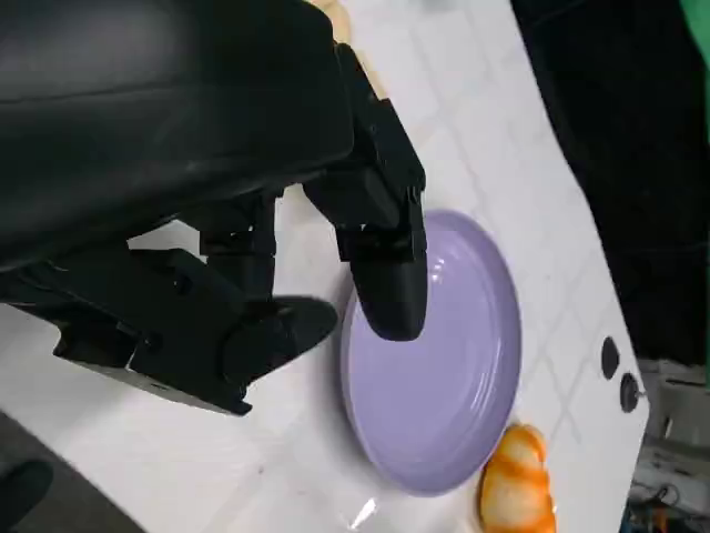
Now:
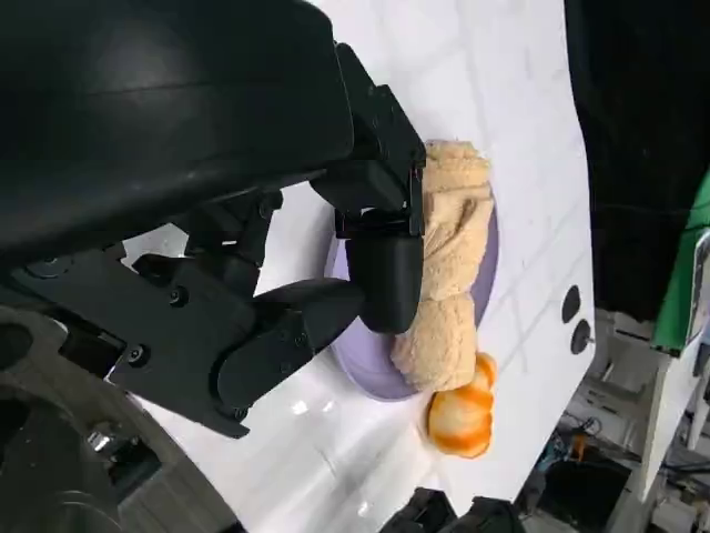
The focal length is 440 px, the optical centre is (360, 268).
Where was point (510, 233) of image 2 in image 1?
[529, 292]
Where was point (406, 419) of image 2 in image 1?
[455, 515]
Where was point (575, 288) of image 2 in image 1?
[609, 339]
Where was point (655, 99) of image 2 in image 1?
[642, 144]
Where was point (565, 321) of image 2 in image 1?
[608, 377]
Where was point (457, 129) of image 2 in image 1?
[454, 197]
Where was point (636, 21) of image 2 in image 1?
[604, 80]
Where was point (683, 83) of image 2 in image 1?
[665, 126]
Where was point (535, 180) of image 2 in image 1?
[542, 236]
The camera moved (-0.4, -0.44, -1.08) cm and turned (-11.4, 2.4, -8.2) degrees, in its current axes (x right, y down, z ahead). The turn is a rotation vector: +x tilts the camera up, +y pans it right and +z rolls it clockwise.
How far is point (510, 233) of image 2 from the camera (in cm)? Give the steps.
Match in image 1: (529, 292)
Lens distortion: small
Corrected for the turn = (529, 292) rotated by (11.4, -2.4, 8.2) degrees = (510, 227)
Disparity in y = 227 - 233 = -6 px, too small to triangulate
Depth by eye ~ 47.4 cm
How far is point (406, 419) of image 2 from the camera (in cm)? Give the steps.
Match in image 1: (455, 515)
Lens distortion: small
Corrected for the turn = (455, 515) rotated by (11.4, -2.4, 8.2) degrees = (402, 418)
Disparity in x = 402 - 406 = -4 px, too small to triangulate
Depth by eye ~ 39.9 cm
